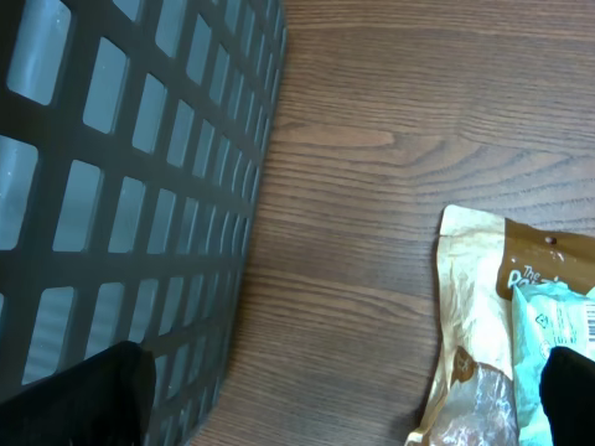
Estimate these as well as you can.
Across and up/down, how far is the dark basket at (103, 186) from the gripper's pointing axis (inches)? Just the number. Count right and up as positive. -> -2.7, 1.2
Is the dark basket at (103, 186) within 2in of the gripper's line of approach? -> no
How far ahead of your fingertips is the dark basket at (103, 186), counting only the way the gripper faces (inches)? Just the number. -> 1.6
